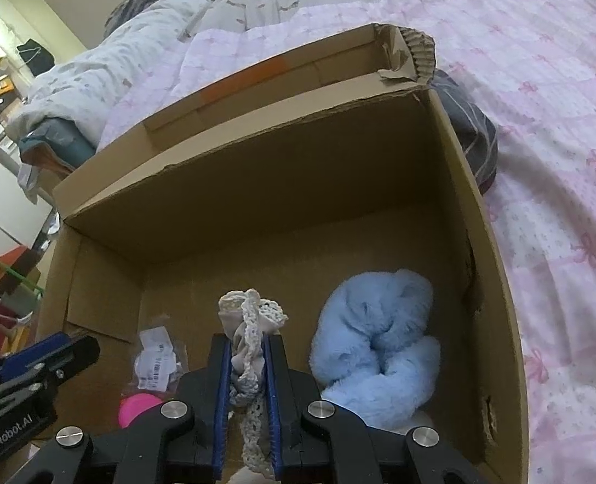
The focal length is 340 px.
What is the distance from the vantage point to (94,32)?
1.253 m

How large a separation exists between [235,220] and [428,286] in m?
0.143

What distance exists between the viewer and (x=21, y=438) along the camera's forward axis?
3.24 inches

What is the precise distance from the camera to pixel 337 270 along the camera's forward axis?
23.8cm

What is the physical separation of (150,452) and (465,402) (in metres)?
0.170

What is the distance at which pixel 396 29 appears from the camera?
19.8cm

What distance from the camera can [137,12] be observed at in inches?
35.20

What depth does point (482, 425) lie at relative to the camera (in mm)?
135

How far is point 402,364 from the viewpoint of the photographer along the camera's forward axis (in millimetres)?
153

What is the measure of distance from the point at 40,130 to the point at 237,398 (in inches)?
22.53

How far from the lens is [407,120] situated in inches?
6.49

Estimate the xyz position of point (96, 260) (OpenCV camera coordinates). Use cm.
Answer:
(-17.3, 1.4, 25.4)

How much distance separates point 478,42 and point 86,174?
1.699ft

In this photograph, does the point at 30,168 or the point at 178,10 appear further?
the point at 178,10

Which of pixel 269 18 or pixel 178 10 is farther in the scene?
pixel 178 10

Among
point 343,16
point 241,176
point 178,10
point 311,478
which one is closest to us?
point 311,478

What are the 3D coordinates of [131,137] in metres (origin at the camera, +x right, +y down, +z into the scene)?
(-0.185, -0.123, 0.338)
